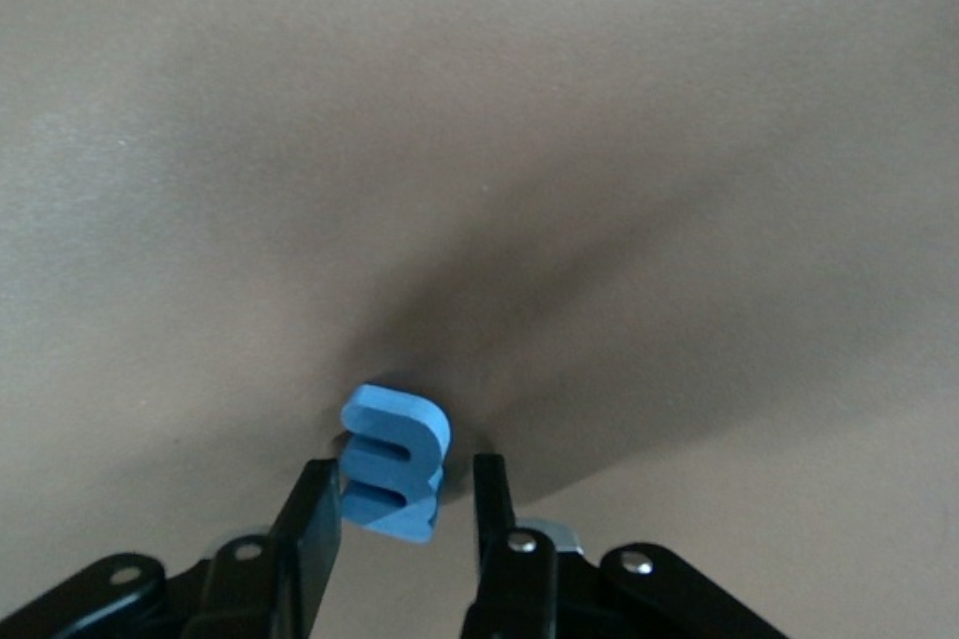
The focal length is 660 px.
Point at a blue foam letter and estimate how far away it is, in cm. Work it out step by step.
Location: (393, 460)
Opposite edges: (341, 453), (441, 471)
Size in pixels = √((441 − 341)² + (471 − 453)²) = 102 px
Actual size ≈ 2.3 cm
Distance from the camera = focal length × actual size ÷ size in pixels = 660 × 2.3 ÷ 102 = 14.9 cm
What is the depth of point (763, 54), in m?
0.12
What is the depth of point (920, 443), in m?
0.15
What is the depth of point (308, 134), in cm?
12.8
